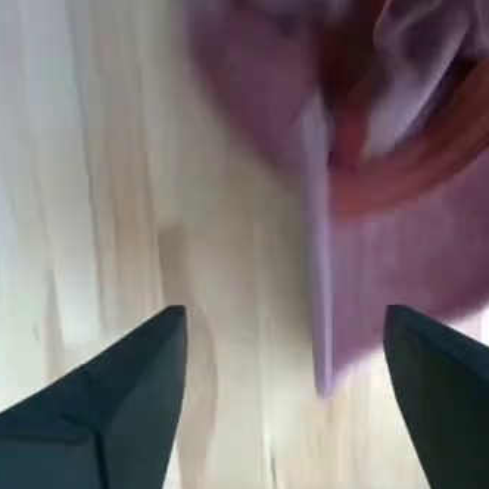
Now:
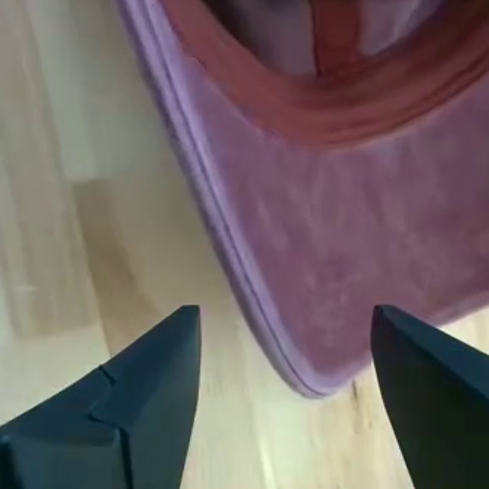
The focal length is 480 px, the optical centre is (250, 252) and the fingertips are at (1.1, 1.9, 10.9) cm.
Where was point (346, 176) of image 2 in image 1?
[352, 239]
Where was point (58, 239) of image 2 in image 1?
[143, 264]
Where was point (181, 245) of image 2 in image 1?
[229, 269]
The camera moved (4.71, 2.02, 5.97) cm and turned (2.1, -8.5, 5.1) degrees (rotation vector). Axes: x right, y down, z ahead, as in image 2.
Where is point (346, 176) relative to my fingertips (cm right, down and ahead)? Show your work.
Match in image 1: (352, 239)
Lens distortion: small
Corrected for the turn = (352, 239) rotated by (-2.1, 8.5, -5.1) degrees = (428, 244)
Parallax in x = 428 − 346 = 82 px
Pixels from centre = 428 − 250 = 178 px
Depth = (focal length × move right − pixels from centre × move ahead) ÷ parallax = (480 × 4.71 − 178 × 5.97) ÷ 82 = (2260.8 − 1062.66) ÷ 82 = 1198.14 ÷ 82 = 14.6 cm
Right of the camera = (x − centre x) × depth ÷ focal length = (346 − 250) × 14.6 ÷ 480 = 2.9 cm
Down from the camera = (y − centre y) × depth ÷ focal length = (176 − 252) × 14.6 ÷ 480 = -2.3 cm
From the fingertips = (right, down, depth) − fingertips = (2.9, -2.3, 14.6) − (1.1, 1.9, 10.9) = (1.8, -4.2, 3.7) cm
Would closing now pinch that exact spot? no
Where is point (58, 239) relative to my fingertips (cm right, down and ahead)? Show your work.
Match in image 1: (143, 264)
Lens distortion: small
Corrected for the turn = (143, 264) rotated by (-2.1, 8.5, -5.1) degrees = (218, 287)
Parallax in x = 218 − 58 = 160 px
Pixels from centre = 218 − 250 = -32 px
Depth = (focal length × move right − pixels from centre × move ahead) ÷ parallax = (480 × 4.71 − (-32) × 5.97) ÷ 160 = (2260.8 − (-191.04)) ÷ 160 = 2451.84 ÷ 160 = 15.3 cm
Right of the camera = (x − centre x) × depth ÷ focal length = (58 − 250) × 15.3 ÷ 480 = -6.1 cm
Down from the camera = (y − centre y) × depth ÷ focal length = (239 − 252) × 15.3 ÷ 480 = -0.4 cm
From the fingertips = (right, down, depth) − fingertips = (-6.1, -0.4, 15.3) − (1.1, 1.9, 10.9) = (-7.2, -2.3, 4.4) cm
Would closing now pinch that exact spot? no
